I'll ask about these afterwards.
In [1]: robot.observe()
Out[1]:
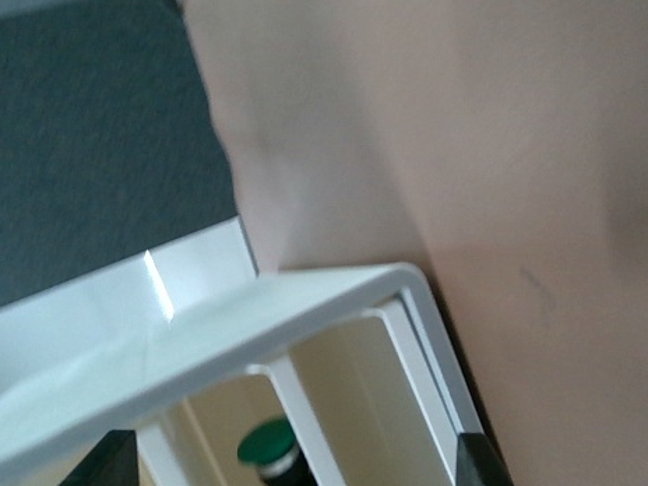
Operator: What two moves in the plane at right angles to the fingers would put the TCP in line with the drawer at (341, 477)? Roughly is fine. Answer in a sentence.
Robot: To point right at the drawer at (341, 477), I need to shift 2 cm to the right and 5 cm down.
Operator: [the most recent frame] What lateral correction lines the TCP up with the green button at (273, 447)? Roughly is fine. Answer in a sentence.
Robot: Compared with the fingertips, the green button at (273, 447) sits off to the side by 2 cm to the left.
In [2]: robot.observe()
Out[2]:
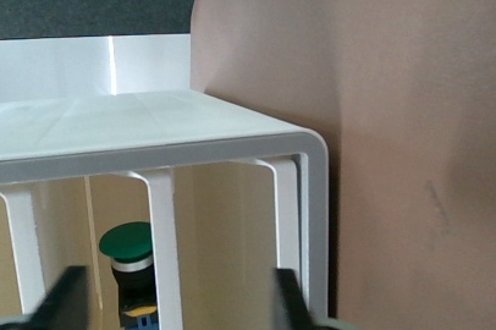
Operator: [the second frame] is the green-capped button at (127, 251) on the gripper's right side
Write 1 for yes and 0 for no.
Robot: 0
